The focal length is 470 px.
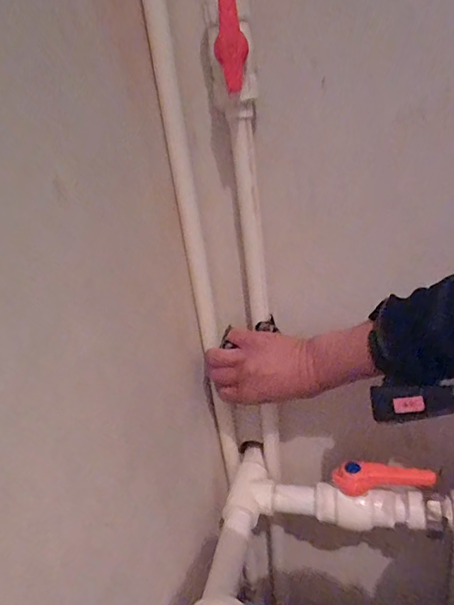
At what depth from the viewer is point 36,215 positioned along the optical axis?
47.9cm

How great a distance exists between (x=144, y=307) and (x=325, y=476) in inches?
12.76

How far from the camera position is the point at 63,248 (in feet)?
1.625

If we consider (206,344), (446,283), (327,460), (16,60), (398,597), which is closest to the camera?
(446,283)

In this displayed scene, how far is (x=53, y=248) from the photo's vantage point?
0.494 m

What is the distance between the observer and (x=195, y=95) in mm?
454

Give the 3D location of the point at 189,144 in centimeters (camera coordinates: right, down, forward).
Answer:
(-3.8, -15.8, 46.8)

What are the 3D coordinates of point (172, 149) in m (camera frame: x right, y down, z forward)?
(-0.054, -0.152, 0.465)

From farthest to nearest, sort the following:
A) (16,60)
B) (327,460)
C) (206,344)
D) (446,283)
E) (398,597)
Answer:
1. (398,597)
2. (327,460)
3. (206,344)
4. (16,60)
5. (446,283)

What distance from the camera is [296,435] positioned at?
23.90 inches

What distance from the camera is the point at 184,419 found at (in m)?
0.570

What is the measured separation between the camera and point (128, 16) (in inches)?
16.48

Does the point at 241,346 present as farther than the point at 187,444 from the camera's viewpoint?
No

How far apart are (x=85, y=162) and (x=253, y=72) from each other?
184 millimetres

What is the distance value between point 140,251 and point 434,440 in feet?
1.352

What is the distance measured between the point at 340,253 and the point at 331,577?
0.508 metres

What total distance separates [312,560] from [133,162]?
24.30 inches

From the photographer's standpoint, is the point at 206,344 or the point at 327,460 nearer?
the point at 206,344

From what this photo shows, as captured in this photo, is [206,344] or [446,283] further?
[206,344]

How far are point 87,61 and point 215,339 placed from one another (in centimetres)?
31.1

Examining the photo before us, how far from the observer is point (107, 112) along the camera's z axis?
0.447 meters

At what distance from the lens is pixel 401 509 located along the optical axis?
0.512m

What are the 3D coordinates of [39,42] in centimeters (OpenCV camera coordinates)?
(-16.5, -22.9, 41.3)
